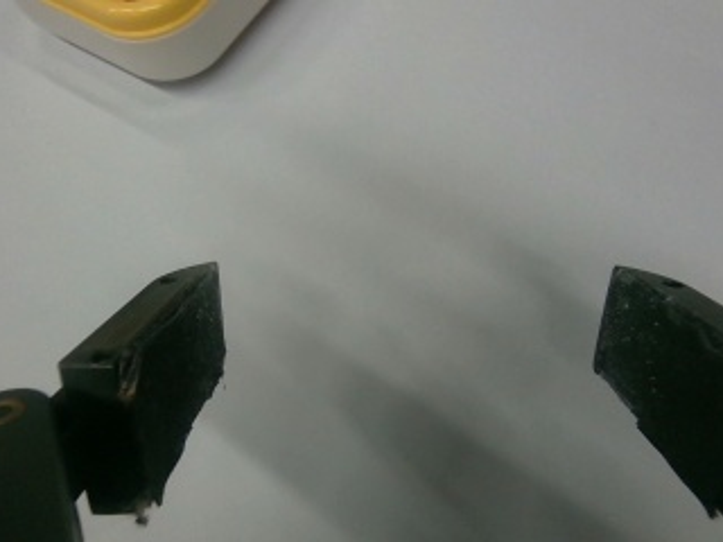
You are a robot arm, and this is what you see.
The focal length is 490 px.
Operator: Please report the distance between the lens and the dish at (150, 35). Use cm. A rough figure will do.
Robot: Approximately 15 cm
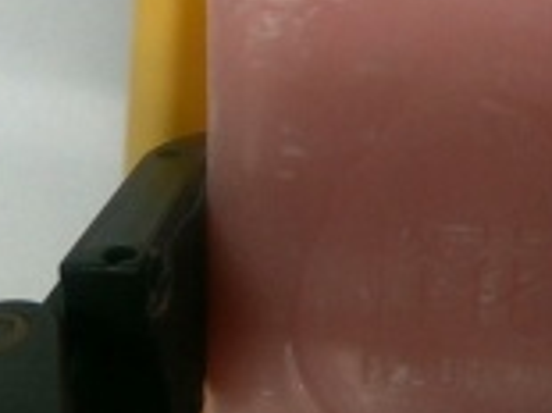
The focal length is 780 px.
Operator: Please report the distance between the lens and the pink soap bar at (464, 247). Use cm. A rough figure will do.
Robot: Approximately 7 cm
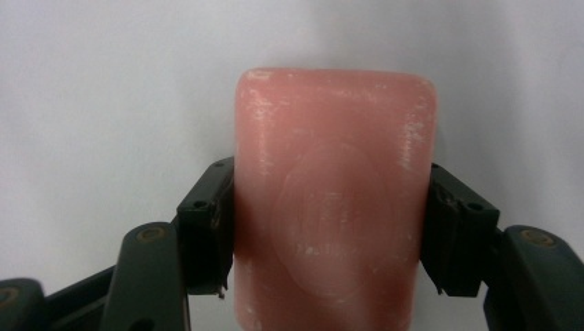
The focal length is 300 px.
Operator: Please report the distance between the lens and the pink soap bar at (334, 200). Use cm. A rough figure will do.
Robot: Approximately 7 cm
